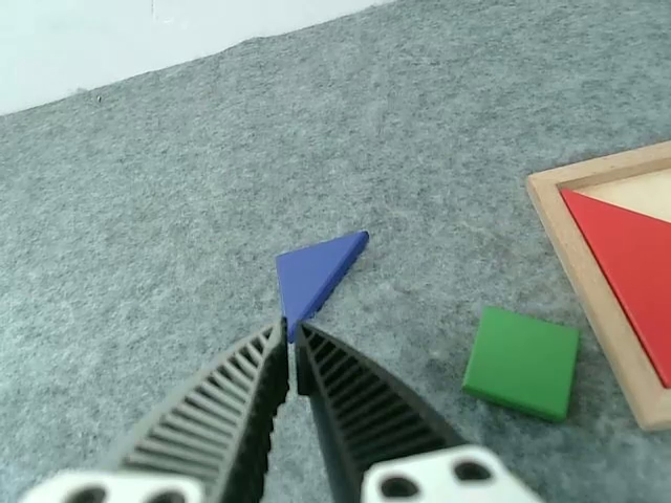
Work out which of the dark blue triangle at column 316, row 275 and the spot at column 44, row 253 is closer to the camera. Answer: It's the dark blue triangle at column 316, row 275.
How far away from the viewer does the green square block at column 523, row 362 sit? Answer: It's 17.1 centimetres away.
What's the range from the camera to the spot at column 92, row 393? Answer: The depth is 21.3 centimetres.
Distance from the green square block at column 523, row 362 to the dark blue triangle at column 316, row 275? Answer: 9.4 centimetres
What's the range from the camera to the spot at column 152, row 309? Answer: I'd estimate 23.2 centimetres.
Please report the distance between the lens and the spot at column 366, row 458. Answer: That's 8.5 centimetres.
